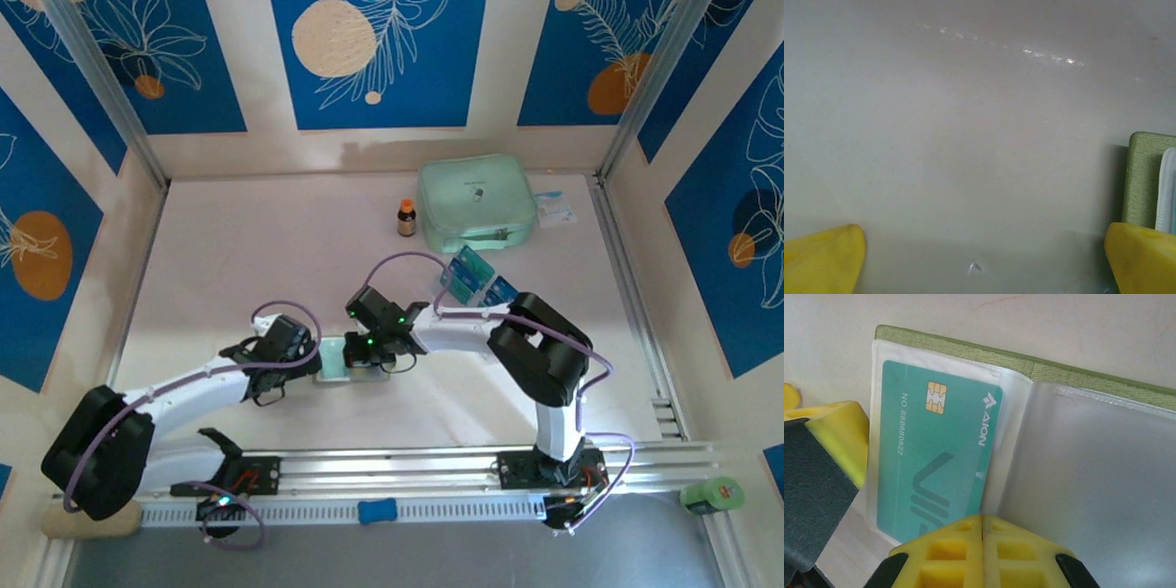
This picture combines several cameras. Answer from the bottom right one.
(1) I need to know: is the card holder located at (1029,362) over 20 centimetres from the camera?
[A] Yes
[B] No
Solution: B
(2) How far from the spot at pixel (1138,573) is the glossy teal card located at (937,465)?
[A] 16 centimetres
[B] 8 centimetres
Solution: B
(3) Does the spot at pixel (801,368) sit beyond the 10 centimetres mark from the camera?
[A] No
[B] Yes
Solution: B
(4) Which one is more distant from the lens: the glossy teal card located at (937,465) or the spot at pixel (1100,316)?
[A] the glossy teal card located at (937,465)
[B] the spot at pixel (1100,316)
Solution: A
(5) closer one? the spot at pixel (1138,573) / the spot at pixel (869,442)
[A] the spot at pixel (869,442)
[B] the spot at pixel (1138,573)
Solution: B
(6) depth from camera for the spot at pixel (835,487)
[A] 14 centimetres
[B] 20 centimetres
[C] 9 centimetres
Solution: C
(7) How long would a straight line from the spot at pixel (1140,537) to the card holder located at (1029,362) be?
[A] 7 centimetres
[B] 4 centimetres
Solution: A
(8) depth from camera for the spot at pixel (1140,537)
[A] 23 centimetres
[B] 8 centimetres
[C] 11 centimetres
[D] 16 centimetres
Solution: B
